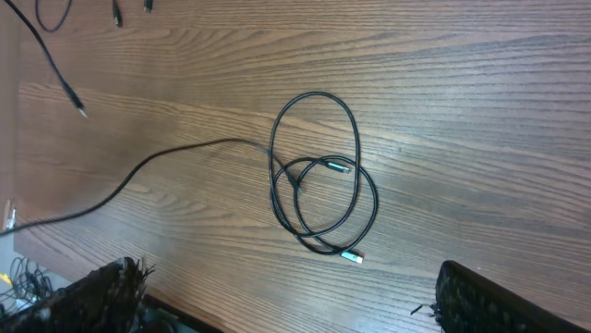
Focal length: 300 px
Q1. The surface at 135,89 or the surface at 335,37: which one is farther away from the camera? Answer in a sentence.
A1. The surface at 135,89, it's more distant.

Q2. Please estimate how far the surface at 54,178 lies from the surface at 113,240. Measure in millimeters. Tell me briefly.
A2. Around 223mm.

Q3. Judging from the image, how far is the surface at 27,197 from the surface at 135,89? Measure in millimeters. Answer in a sentence.
A3. My estimate is 450mm.

Q4. Please verify whether the lens is less than 360mm from the surface at 113,240. True or false?
A4. false

Q5. Calculate the distance from the surface at 295,280 to the surface at 335,37. Measure in millimeters. Tell me briefly.
A5. roughly 346mm

Q6. Please tell me the depth of the surface at 90,313 as seen from the camera. Measure in millimeters. Tell me briefly.
A6. Around 70mm.

Q7. Which has the lower depth value, the surface at 27,197 or the surface at 295,280? Answer in a sentence.
A7. The surface at 295,280 sits closer.

